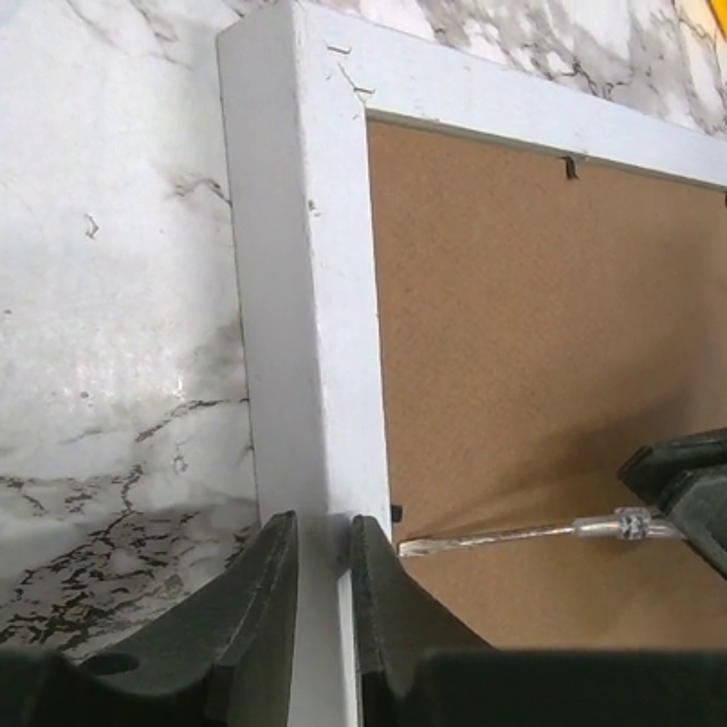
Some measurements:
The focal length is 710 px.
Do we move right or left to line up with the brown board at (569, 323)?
Right
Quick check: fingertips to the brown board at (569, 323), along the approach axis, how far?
0.085 metres
